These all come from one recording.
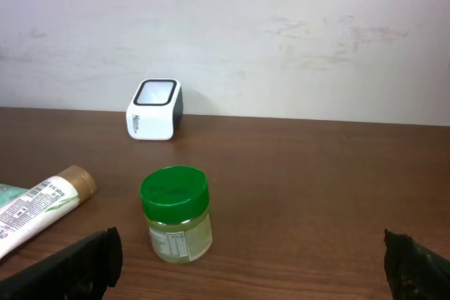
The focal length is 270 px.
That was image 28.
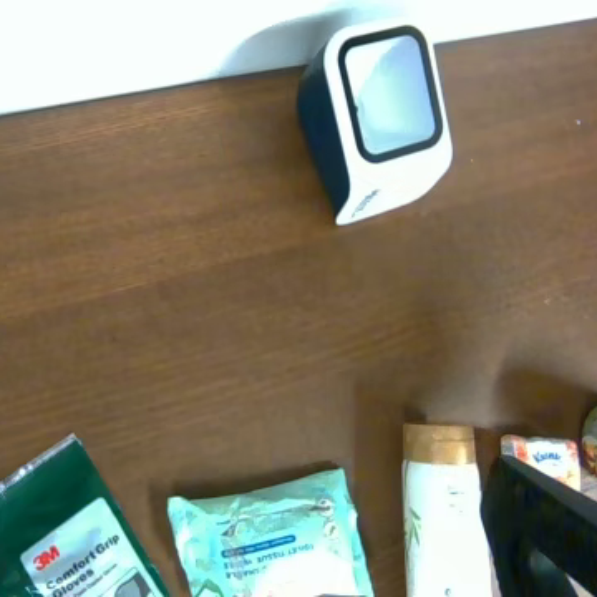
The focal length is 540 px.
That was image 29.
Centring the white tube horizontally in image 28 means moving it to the right.
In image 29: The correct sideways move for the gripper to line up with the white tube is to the right.
